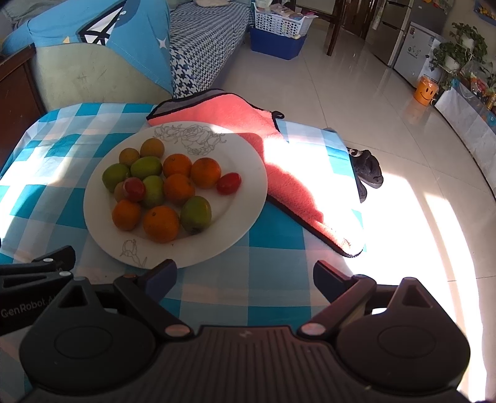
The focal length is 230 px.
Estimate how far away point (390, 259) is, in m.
0.592
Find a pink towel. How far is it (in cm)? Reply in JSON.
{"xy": [298, 189], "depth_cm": 23.1}
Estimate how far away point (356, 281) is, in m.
0.085
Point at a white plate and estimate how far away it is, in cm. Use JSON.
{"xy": [235, 213], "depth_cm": 21.8}
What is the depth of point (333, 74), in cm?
138.1
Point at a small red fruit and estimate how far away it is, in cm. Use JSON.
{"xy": [229, 182], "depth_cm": 22.8}
